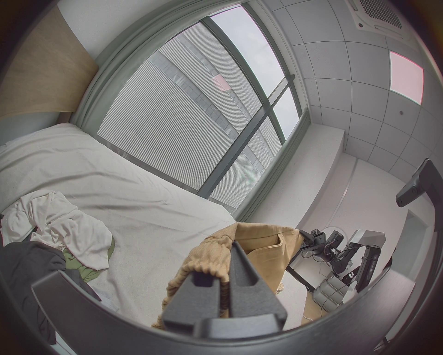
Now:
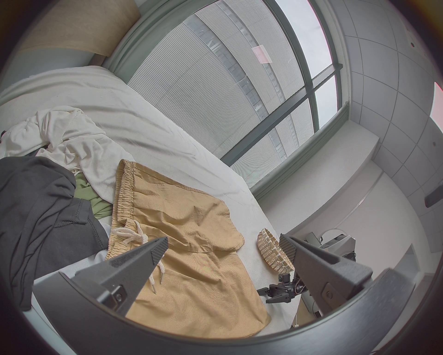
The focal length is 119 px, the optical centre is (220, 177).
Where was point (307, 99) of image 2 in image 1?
[268, 116]
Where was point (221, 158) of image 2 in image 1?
[198, 192]
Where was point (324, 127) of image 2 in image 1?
[291, 136]
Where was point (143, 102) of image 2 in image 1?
[111, 156]
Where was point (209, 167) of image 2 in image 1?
[183, 208]
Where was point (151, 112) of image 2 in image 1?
[119, 165]
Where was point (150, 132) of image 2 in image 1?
[118, 189]
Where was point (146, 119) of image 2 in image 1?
[114, 176]
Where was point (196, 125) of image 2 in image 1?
[167, 167]
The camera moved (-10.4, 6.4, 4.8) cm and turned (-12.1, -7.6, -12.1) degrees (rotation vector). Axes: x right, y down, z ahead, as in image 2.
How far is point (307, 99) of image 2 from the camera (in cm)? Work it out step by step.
Same point in image 1: (268, 116)
Lens distortion: too large to triangulate
Depth ≈ 124.2 cm
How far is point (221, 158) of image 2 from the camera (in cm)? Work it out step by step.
Same point in image 1: (198, 192)
Lens distortion: small
Without the rotation = (198, 192) rotated by (12.1, 7.6, 12.1) degrees = (214, 164)
Parallax in x = 214 − 221 = -7 px, too small to triangulate
Depth ≈ 155.5 cm
